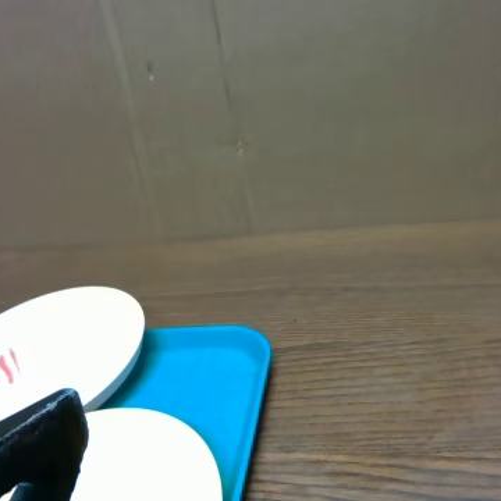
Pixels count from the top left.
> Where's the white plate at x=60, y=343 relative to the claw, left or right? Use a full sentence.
From the hand's current position, the white plate at x=60, y=343 is to the left.
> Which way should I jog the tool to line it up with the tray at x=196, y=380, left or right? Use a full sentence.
Relative to my fingers, the tray at x=196, y=380 is on my left.
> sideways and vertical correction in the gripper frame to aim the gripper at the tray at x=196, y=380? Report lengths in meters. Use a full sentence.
To line the gripper up with the tray at x=196, y=380 in its own frame, it should move 0.087 meters to the left and 0.186 meters down.
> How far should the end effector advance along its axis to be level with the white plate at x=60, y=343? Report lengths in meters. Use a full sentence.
Along where the gripper points, the separation between its tips and the white plate at x=60, y=343 is 0.284 meters.
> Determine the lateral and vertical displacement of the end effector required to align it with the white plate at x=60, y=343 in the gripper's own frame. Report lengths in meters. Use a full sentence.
In the gripper frame, pointing the fingers straight at the white plate at x=60, y=343 calls for a shift of 0.233 meters to the left and 0.192 meters down.
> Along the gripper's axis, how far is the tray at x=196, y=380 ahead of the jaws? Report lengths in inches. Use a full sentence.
The axial distance from the jaws to the tray at x=196, y=380 is 8.9 inches.
